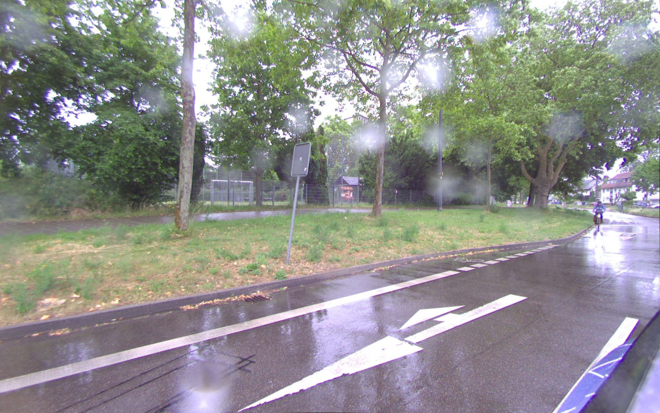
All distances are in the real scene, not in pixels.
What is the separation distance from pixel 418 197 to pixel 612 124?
17.9 meters

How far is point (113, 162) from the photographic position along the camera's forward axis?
43.7 feet

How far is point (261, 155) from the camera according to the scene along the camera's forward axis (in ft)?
61.4

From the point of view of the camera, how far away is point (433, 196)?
34.6 metres

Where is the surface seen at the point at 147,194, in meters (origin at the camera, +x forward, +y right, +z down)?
(15.37, -8.04, -0.33)

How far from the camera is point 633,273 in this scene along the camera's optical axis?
23.8 ft

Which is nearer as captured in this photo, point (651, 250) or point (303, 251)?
point (303, 251)

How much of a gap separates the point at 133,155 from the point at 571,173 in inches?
1686

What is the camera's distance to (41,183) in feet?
40.0

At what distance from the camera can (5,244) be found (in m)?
6.43

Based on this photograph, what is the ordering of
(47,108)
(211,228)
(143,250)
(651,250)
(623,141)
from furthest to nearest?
(623,141) > (47,108) > (651,250) > (211,228) > (143,250)

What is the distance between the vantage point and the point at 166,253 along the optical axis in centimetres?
674

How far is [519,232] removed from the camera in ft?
45.1

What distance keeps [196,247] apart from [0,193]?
29.4ft

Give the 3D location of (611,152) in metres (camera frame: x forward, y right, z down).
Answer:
(32.06, 26.87, -4.49)

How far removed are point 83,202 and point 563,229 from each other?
20.4 metres

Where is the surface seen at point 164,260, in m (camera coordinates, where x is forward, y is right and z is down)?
(6.36, -3.01, 1.03)

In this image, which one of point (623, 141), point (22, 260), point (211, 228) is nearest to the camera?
point (22, 260)

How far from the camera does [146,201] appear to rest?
15.3 metres

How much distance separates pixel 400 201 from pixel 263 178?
12482 millimetres

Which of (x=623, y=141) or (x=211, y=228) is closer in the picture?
(x=211, y=228)

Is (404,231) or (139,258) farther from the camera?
(404,231)

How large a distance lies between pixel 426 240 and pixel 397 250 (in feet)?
5.77
